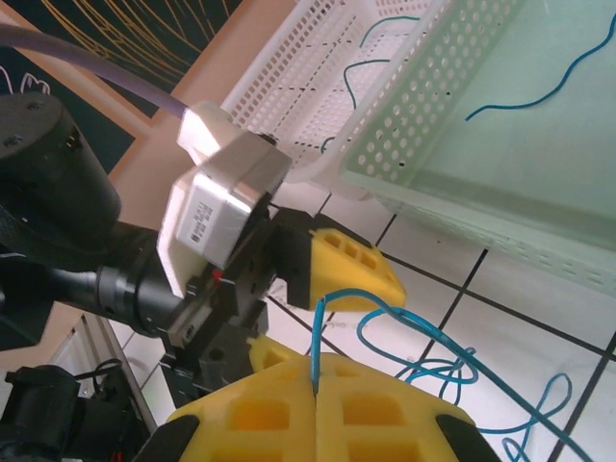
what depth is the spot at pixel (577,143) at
0.306 meters.
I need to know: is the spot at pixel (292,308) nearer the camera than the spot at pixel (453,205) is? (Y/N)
N
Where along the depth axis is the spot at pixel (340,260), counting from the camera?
Roughly 0.207 meters.
